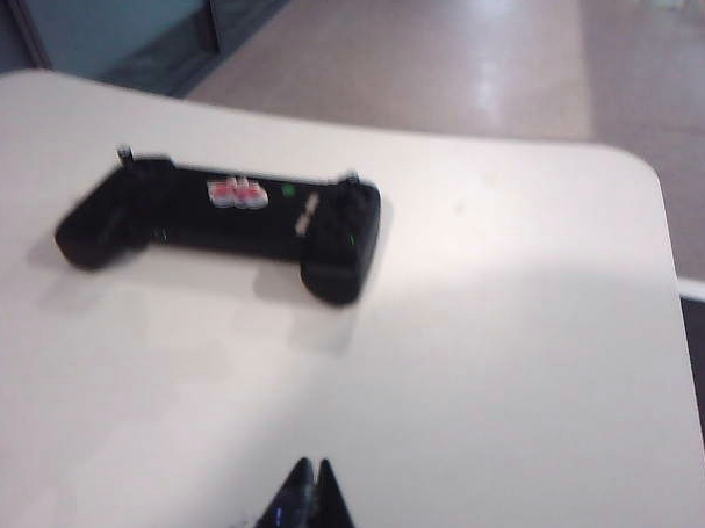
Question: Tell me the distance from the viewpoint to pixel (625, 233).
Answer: It's about 40.4 cm away.

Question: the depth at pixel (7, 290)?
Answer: Close to 37.9 cm.

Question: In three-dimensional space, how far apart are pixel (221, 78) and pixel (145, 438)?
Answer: roughly 218.7 cm

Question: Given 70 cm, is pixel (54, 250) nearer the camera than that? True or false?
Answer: true

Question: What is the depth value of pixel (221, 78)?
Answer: I'd say 224.7 cm.

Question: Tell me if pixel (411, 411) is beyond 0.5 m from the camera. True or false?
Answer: false

